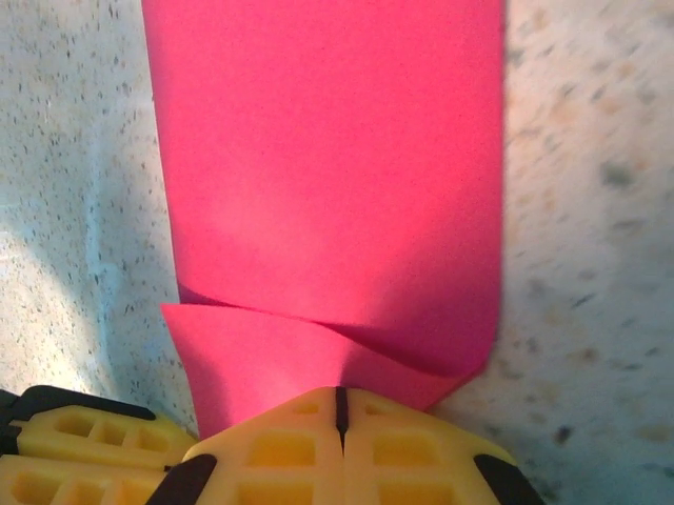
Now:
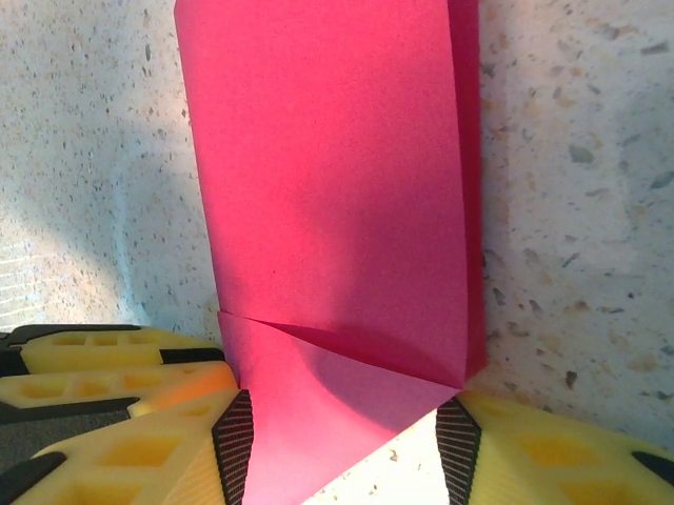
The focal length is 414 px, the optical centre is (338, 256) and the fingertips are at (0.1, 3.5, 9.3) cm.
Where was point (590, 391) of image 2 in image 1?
[584, 453]
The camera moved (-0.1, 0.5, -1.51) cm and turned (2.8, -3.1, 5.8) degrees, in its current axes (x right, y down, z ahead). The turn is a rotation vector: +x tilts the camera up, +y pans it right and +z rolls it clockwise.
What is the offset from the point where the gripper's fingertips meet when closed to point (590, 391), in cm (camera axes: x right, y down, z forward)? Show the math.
Same point in image 1: (584, 453)
Lens distortion: small
Corrected for the turn = (584, 453) rotated by (-2.8, 3.1, -5.8) degrees = (643, 457)
Disparity in y = 457 - 391 = 66 px
Pixels from centre = 457 - 256 = 201 px
Depth = (focal length * move down - pixels from centre * move ahead) / disparity = (414 * 0.5 - 201 * (-1.51)) / 66 = (207 - (-303.51)) / 66 = 510.51 / 66 = 7.7 cm
Right of the camera = (x - centre x) * depth / focal length = (590 - 338) * 7.7 / 414 = 4.7 cm
Down from the camera = (y - centre y) * depth / focal length = (391 - 256) * 7.7 / 414 = 2.5 cm
From the fingertips = (right, down, depth) - fingertips = (4.7, 2.5, 7.7) - (0.1, 3.5, 9.3) = (4.6, -1.0, -1.6) cm
Between the fingers? maybe
